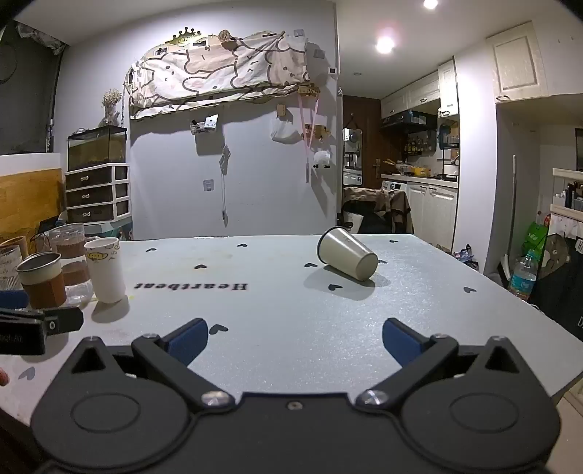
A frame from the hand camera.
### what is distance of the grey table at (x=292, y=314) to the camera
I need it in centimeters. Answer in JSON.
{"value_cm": 38.1}

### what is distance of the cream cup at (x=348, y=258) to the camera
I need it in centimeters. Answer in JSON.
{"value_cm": 48.8}

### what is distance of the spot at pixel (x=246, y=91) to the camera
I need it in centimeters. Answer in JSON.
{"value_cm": 116.3}

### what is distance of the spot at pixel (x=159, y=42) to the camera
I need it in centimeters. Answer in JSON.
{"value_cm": 103.2}

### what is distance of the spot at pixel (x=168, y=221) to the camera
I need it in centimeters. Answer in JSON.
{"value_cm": 135.8}

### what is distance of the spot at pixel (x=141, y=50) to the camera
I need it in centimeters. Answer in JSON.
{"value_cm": 102.8}

